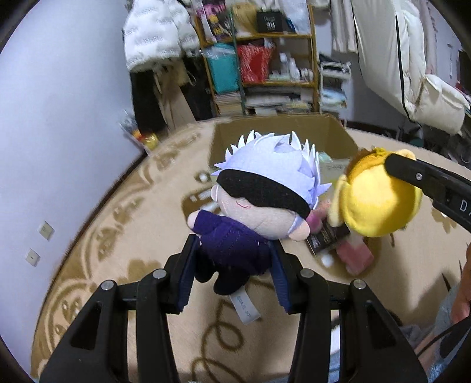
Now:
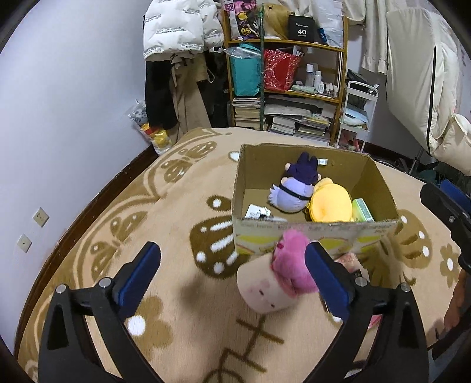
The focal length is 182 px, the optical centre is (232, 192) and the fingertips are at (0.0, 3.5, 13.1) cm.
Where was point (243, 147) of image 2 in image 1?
[217, 125]
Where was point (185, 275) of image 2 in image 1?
[181, 235]
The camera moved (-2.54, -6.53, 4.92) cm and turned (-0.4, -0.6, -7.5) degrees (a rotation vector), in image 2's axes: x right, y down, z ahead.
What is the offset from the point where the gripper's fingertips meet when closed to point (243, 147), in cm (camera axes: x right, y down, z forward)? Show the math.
Match in image 1: (217, 125)
Lens distortion: too large to triangulate
Depth ≈ 28.8 cm
Right of the camera = (x − centre x) × depth ÷ focal length = (243 − 232) × 28.8 ÷ 182 = 1.7 cm
Down from the camera = (y − centre y) × depth ÷ focal length = (147 − 192) × 28.8 ÷ 182 = -7.1 cm
Offset = (right, down, depth) − fingertips = (1.7, -7.1, 28.8) − (0.0, 3.5, 13.1) = (1.7, -10.6, 15.7) cm
Between the fingers? no
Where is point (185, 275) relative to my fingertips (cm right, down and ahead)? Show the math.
Match in image 1: (181, 235)
Lens distortion: too large to triangulate
Depth ≈ 26.1 cm
Right of the camera ≈ -7.6 cm
Down from the camera ≈ 13.3 cm
Offset = (right, down, depth) − fingertips = (-7.6, 13.3, 26.1) − (0.0, 3.5, 13.1) = (-7.6, 9.8, 13.0) cm
Between the fingers? no
